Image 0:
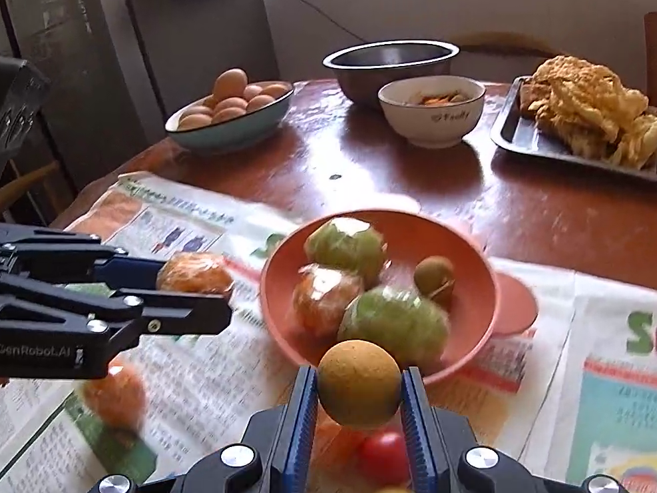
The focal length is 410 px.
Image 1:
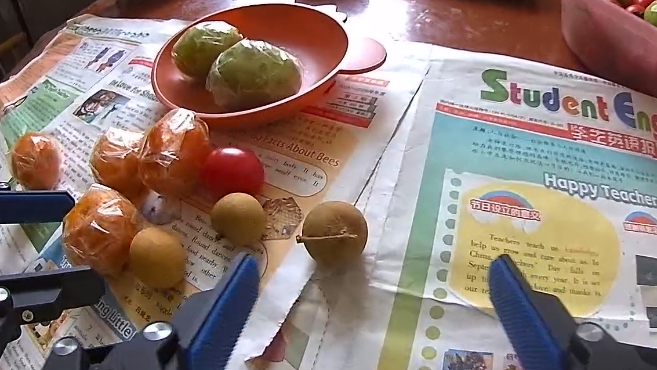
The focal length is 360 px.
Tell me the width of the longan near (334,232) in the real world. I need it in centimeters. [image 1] about 2.6 cm
